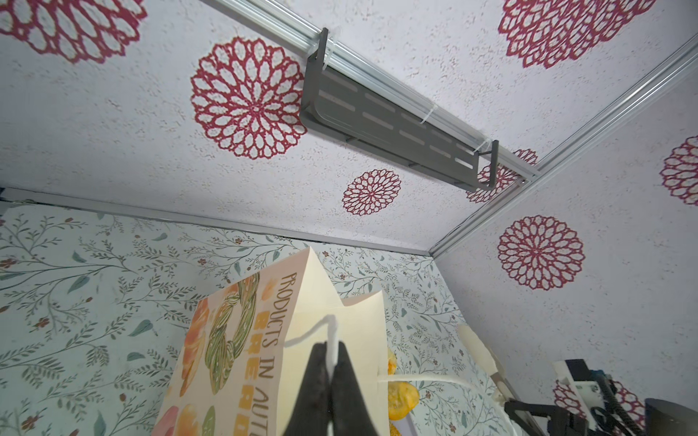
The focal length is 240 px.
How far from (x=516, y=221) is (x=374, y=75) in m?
0.706

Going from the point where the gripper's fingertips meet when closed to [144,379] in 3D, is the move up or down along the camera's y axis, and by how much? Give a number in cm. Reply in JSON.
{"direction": "down", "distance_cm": 17.3}

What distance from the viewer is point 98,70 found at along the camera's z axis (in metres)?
0.351

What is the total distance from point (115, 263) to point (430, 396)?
70.9 cm

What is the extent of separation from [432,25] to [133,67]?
0.467 metres

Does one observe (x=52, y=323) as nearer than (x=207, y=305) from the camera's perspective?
No

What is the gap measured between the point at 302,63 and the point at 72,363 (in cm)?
53.1

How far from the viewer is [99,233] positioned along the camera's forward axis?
44.6 cm

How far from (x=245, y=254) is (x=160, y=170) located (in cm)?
23.3

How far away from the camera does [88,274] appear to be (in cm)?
40.2

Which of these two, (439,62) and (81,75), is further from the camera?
(439,62)

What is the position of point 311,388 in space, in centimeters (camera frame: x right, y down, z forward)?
(-0.5, 4.6, 7.0)

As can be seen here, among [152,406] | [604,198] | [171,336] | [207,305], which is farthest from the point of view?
[604,198]

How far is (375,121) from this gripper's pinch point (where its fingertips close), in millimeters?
409

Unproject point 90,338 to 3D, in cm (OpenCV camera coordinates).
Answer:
(-34.7, 16.8, 35.7)

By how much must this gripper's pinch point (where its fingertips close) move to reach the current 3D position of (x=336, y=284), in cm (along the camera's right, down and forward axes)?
(2.2, 11.6, 54.9)

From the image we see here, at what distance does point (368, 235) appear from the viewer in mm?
835

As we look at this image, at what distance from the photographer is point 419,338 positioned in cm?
66.8

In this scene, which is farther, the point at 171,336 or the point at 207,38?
the point at 171,336

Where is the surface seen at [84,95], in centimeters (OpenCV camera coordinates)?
(-36.6, -17.2, 36.8)

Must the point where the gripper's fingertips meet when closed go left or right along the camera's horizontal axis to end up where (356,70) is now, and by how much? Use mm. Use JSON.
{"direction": "right", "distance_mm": 46}

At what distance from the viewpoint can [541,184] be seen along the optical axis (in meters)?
0.753

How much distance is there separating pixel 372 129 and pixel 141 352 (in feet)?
1.631

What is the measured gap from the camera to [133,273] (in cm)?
43.4

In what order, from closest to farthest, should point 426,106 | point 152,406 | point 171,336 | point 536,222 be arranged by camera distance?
point 152,406 → point 171,336 → point 426,106 → point 536,222

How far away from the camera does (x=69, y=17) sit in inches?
12.02

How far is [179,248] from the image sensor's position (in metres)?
0.502
